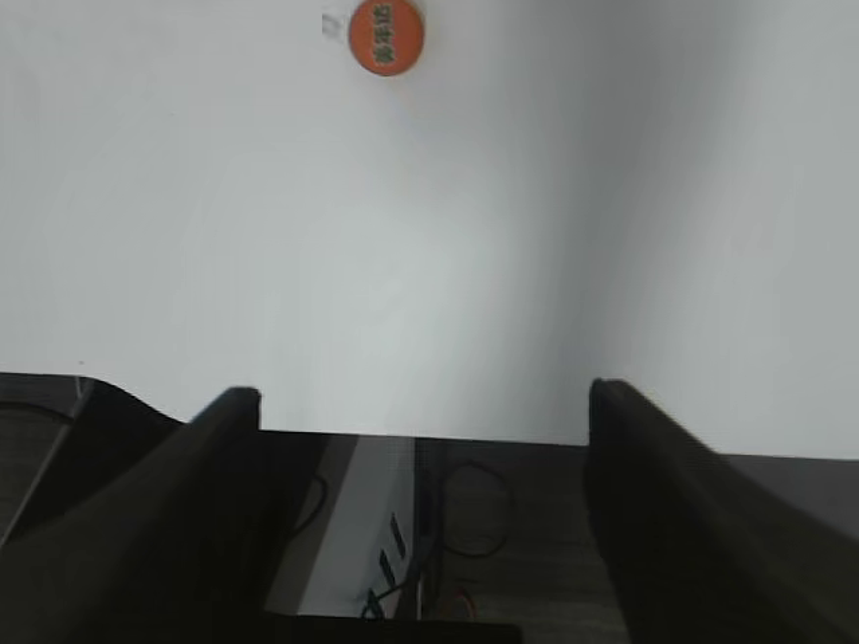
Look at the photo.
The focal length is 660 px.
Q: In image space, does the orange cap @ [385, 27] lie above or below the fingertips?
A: In the photo, the orange cap @ [385, 27] is above the fingertips.
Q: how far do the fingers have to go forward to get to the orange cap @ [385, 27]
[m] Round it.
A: Around 0.17 m forward.
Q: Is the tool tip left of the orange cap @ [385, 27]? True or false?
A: False
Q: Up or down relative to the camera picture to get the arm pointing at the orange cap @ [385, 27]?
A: Up, in the image.
